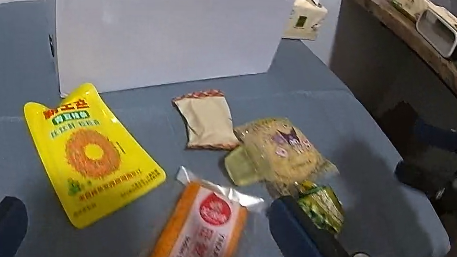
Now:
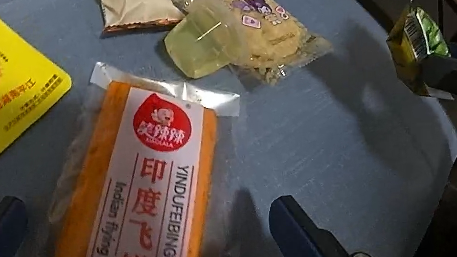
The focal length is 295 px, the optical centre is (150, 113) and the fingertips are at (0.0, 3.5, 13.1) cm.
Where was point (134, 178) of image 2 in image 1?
[195, 236]
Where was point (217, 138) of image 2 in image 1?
[245, 223]
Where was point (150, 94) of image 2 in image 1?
[210, 192]
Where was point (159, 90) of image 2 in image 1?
[216, 190]
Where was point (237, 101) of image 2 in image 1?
[261, 203]
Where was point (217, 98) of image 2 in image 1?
[249, 200]
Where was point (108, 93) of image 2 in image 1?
[187, 187]
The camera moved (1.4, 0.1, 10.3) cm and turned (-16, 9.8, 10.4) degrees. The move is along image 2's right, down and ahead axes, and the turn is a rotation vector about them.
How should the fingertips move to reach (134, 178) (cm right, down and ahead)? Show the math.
In image 1: (195, 236)
Lens distortion: too large to triangulate
Depth ≈ 11.5 cm
Right of the camera = (x − centre x) × depth ÷ focal length = (134 − 150) × 11.5 ÷ 295 = -0.6 cm
Down from the camera = (y − centre y) × depth ÷ focal length = (178 − 113) × 11.5 ÷ 295 = 2.5 cm
Offset = (right, down, depth) − fingertips = (-0.6, 2.5, 11.5) − (0.0, 3.5, 13.1) = (-0.6, -1.0, -1.6) cm
Between the fingers? maybe
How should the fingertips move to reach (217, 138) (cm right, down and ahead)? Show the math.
In image 1: (245, 223)
Lens distortion: too large to triangulate
Depth ≈ 14.8 cm
Right of the camera = (x − centre x) × depth ÷ focal length = (217 − 150) × 14.8 ÷ 295 = 3.4 cm
Down from the camera = (y − centre y) × depth ÷ focal length = (138 − 113) × 14.8 ÷ 295 = 1.3 cm
Offset = (right, down, depth) − fingertips = (3.4, 1.3, 14.8) − (0.0, 3.5, 13.1) = (3.4, -2.2, 1.7) cm
Between the fingers? no
